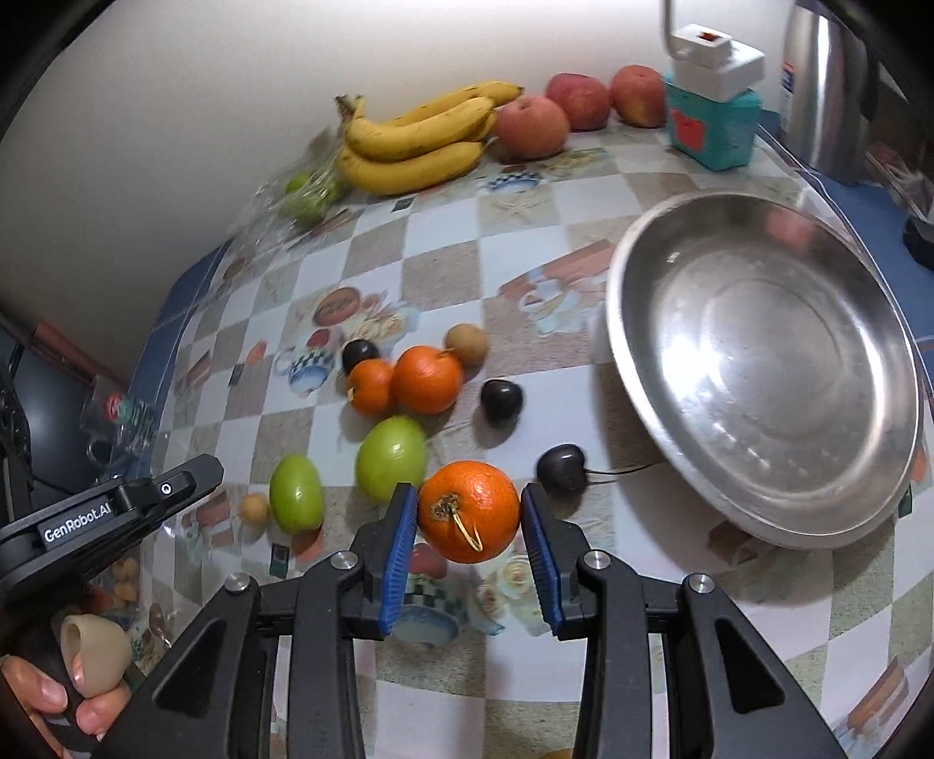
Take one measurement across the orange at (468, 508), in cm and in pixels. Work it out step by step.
Real size ≈ 3.4 cm
Edges: (468, 460), (468, 563)
Apparent size = 563 − 460 = 103 px
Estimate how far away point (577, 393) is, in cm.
19.3
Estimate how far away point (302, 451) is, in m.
0.243
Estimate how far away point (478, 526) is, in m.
0.104
